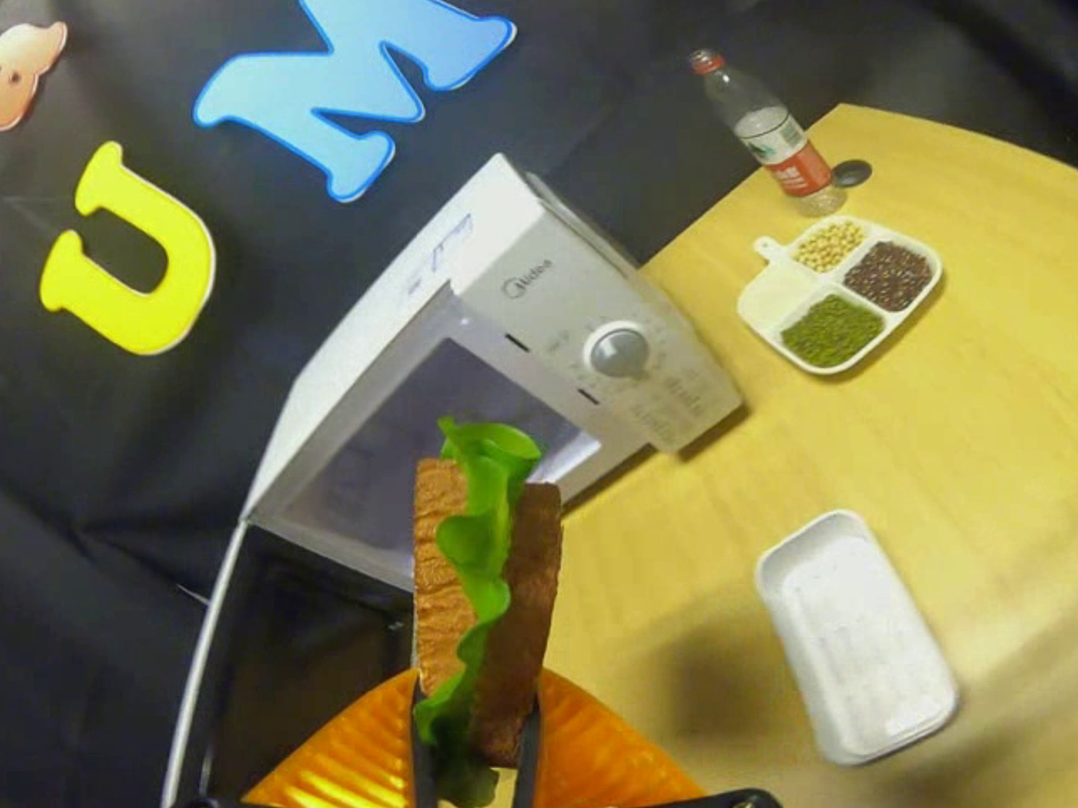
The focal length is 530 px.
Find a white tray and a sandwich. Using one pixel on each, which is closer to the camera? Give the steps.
White tray: at (867, 664), depth ≈ 20.5 cm
Sandwich: at (496, 601), depth ≈ 10.7 cm
Depths: 10.7 < 20.5
Closer to the camera: sandwich
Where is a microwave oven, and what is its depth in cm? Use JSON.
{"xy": [509, 330], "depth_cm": 32.6}
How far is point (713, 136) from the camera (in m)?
0.499
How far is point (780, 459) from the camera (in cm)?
33.3
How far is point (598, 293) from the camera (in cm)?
30.5
